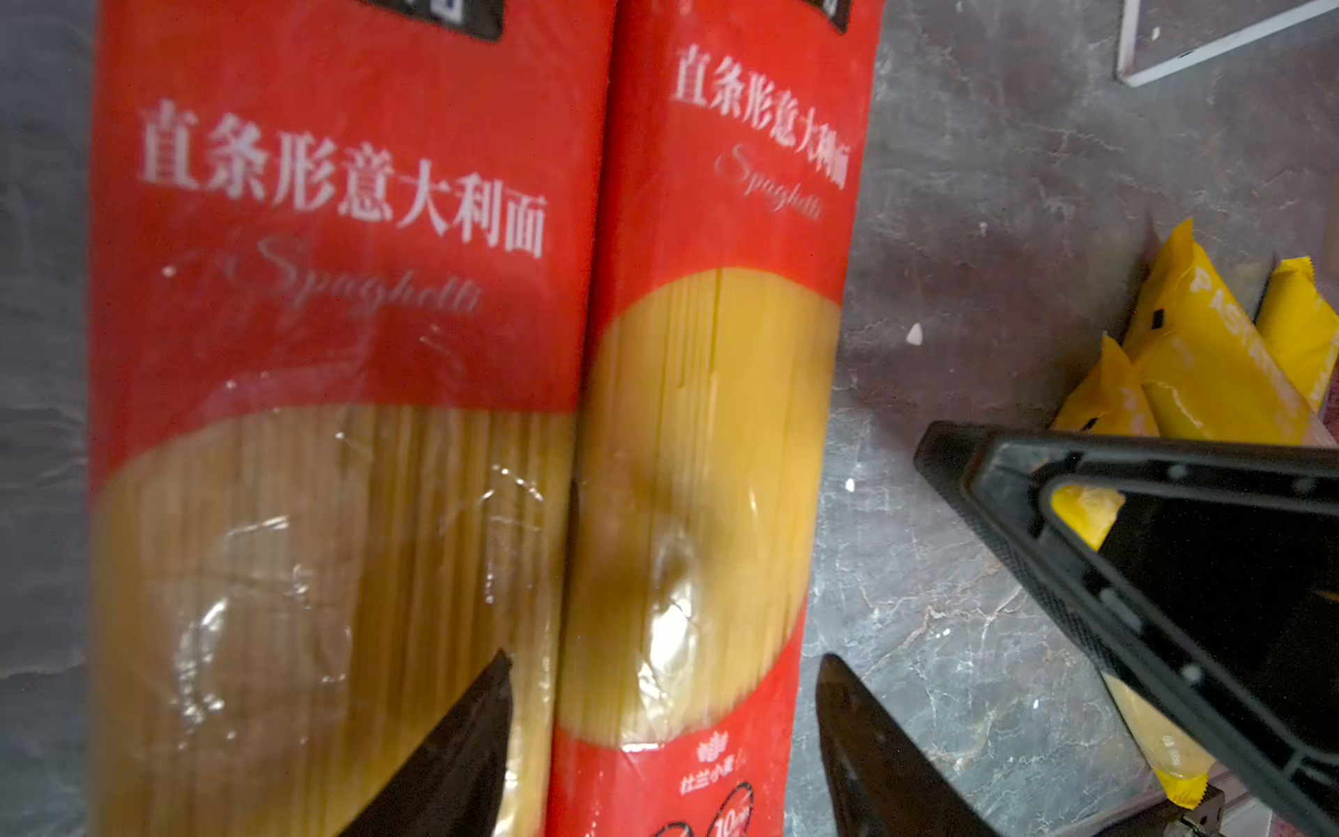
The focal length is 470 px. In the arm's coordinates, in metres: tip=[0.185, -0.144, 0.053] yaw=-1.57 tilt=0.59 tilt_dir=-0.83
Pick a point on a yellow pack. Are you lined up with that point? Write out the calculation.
Yellow pack: pixel (1220, 393)
Where the gripper would land: (621, 636)
Gap right in the picture ≈ 0.349 m
Gap up in the picture ≈ 0.049 m
Picture right, in the arm's axes = (cos(yaw), sin(yaw)) = (cos(-1.57), sin(-1.57)) = (0.001, -1.000)
Picture up, in the arm's axes = (-sin(yaw), cos(yaw)) = (1.000, 0.001)
Move = gap right · picture right + gap up · picture up = 0.349 · (0.001, -1.000) + 0.049 · (1.000, 0.001) = (0.049, -0.349) m
Target = tip + move = (0.185, -0.144) + (0.049, -0.349) = (0.234, -0.493) m
Length of the move = √(0.049² + (-0.349)²) = 0.352 m
Lined up (within 0.02 m)? 0.352 ≥ 0.02, so no
